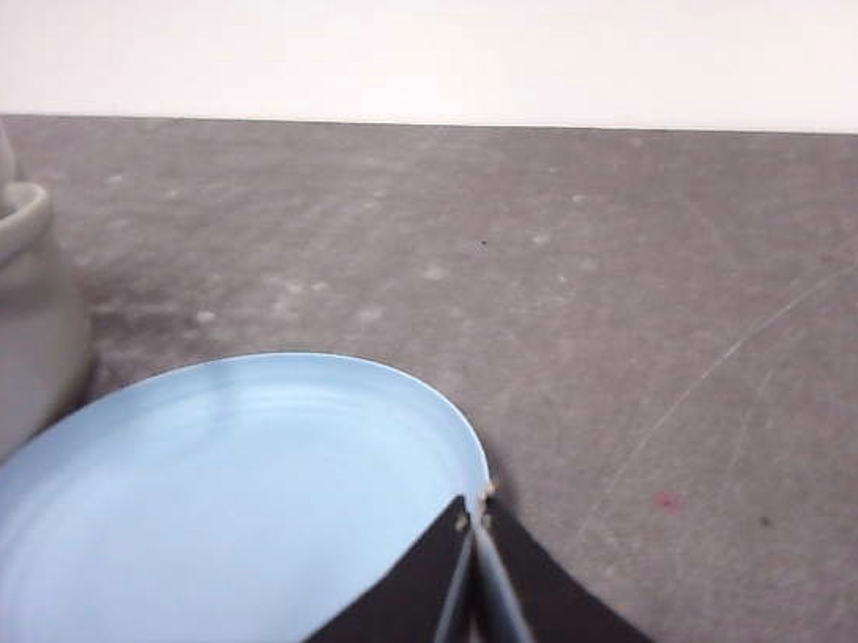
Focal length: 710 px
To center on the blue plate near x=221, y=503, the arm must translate left.
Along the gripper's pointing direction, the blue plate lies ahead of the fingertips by 6 in.
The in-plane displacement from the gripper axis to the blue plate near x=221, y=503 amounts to 4 in left and 3 in down.
